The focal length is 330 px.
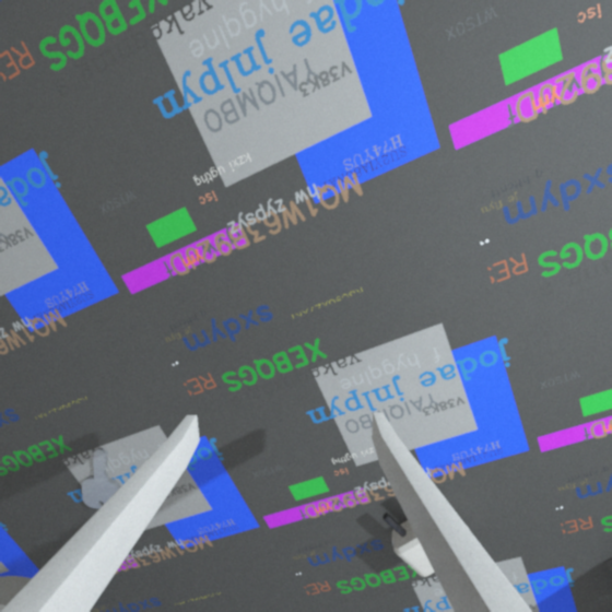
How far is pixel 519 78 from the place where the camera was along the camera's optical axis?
5.15 inches

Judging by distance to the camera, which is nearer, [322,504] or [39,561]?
[322,504]

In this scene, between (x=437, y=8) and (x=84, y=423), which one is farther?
(x=84, y=423)

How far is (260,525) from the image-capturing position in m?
0.21

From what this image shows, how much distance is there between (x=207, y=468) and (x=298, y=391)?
0.08 metres

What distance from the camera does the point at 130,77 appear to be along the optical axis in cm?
13.8

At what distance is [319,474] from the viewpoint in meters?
0.19

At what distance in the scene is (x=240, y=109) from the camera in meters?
0.14

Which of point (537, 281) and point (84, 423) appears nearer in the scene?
point (537, 281)

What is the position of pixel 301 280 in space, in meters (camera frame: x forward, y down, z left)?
(0.160, -0.012, 0.002)

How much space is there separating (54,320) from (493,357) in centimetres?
22.6

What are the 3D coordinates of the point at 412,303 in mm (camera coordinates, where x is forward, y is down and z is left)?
(160, -1, -51)

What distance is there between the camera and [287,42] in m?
0.13

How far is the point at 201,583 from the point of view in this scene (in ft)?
0.74

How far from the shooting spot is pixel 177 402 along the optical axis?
184mm

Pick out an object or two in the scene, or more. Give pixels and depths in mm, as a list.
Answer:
- key (98,482): 201 mm

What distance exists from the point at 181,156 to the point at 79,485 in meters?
0.21

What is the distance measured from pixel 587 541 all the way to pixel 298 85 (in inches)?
11.47
